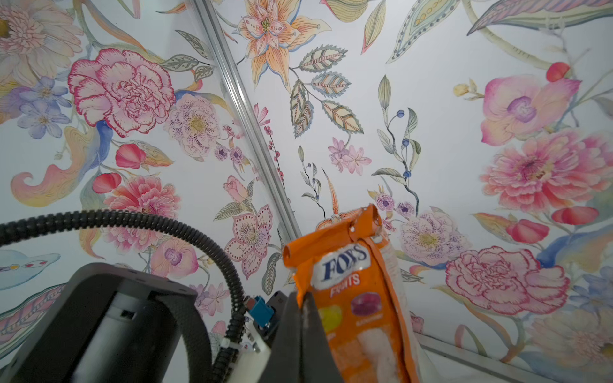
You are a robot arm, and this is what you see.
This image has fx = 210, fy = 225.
depth check: pixel (510, 180) beyond pixel (326, 107)? Answer yes or no.
Answer:
no
Please report the distance between the lens and pixel (141, 166). Answer in inches.
Answer:
16.2 inches
Can you tell me which is farther away, pixel (393, 356) or pixel (243, 199)?
Answer:
pixel (243, 199)
Checking: how far is pixel (61, 241) from pixel (203, 168) (inches)?
Answer:
9.8 inches
distance camera pixel (203, 168)
Answer in inches.
Answer:
19.5 inches
What's the z-distance of pixel (61, 241) from the camera (inches)?
Answer:
13.0 inches
distance pixel (393, 356) and pixel (243, 199)
Answer in inches.
Answer:
19.8 inches
